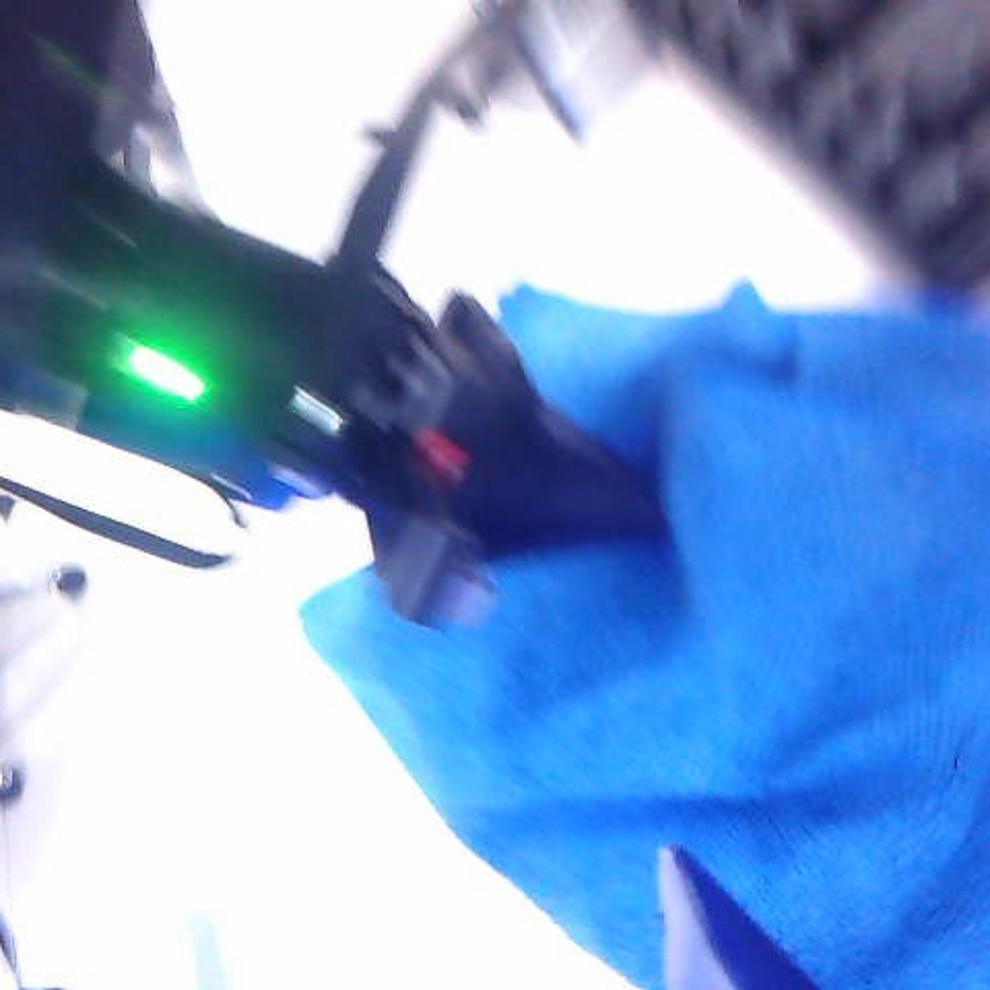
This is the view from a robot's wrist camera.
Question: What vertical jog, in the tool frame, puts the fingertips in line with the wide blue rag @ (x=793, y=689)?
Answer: 54 millimetres down.

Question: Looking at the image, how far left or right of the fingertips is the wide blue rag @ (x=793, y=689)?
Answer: 87 millimetres right.

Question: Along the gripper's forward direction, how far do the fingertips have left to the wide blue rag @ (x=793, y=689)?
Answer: About 84 millimetres.

